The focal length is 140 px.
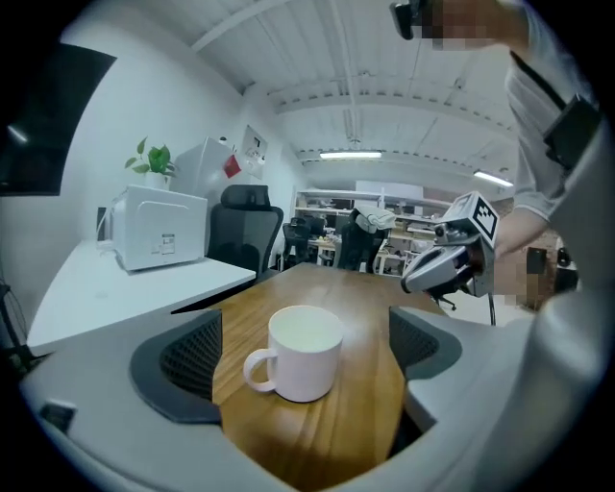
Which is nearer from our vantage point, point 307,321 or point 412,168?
point 307,321

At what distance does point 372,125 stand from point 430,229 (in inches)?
98.70

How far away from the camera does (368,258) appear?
1.502m

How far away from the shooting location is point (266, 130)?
1770 mm

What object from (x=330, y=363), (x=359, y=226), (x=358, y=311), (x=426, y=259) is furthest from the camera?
(x=359, y=226)

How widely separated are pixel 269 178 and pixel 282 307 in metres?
2.183

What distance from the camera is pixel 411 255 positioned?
2709 millimetres

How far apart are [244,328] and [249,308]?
0.071m

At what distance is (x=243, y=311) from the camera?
0.958 feet

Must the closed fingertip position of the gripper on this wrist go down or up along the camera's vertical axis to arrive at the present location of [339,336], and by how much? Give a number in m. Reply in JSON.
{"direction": "down", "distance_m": 0.041}

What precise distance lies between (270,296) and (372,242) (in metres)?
1.317

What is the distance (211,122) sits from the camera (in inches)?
44.60

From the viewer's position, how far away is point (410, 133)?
198.1 cm

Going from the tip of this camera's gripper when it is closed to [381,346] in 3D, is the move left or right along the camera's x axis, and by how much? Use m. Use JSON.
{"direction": "right", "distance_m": 0.127}

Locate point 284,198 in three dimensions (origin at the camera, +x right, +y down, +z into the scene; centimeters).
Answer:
(-54.2, -101.8, 312.5)

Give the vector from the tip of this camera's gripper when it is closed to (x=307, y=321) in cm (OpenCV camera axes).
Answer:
(-1.1, 3.5, 4.4)

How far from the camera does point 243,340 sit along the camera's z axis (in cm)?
20.7

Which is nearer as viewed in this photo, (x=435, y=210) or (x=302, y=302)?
(x=302, y=302)

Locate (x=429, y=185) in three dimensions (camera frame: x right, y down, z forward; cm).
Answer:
(317.8, -154.6, 305.5)

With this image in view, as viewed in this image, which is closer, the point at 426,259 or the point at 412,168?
the point at 426,259

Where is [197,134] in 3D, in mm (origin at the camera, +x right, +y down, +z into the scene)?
(-1135, -1120, 1039)

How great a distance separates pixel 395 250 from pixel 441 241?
3.368 metres

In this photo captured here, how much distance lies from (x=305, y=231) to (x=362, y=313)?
6.962 feet

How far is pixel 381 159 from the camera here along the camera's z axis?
2906 millimetres

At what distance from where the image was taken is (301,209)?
3.505 m

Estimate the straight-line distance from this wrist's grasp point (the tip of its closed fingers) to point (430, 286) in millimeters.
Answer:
171

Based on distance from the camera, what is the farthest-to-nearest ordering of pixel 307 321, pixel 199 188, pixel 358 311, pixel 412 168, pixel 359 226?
pixel 412 168
pixel 359 226
pixel 199 188
pixel 358 311
pixel 307 321
